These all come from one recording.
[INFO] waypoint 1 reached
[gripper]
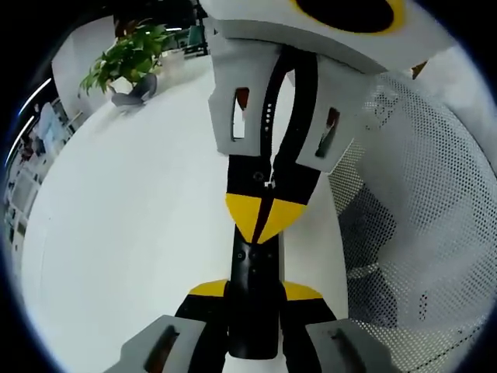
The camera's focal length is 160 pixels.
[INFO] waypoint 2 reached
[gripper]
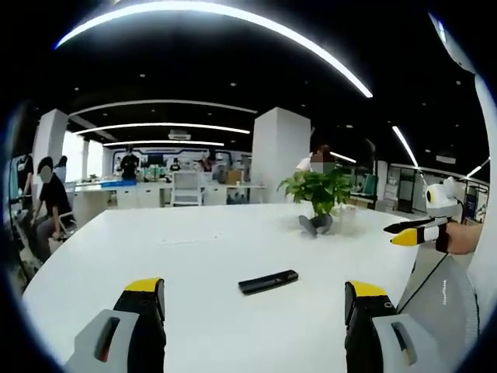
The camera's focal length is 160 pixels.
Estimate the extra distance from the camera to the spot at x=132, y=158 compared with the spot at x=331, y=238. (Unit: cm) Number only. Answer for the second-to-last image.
7

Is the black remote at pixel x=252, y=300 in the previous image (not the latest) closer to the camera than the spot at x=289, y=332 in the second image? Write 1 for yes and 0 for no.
1

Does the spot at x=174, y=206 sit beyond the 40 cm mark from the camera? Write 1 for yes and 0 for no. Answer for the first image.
0

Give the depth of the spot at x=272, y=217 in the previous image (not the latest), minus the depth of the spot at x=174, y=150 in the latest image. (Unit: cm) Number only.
-437

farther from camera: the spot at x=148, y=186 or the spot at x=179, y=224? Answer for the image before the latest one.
spot at x=148, y=186

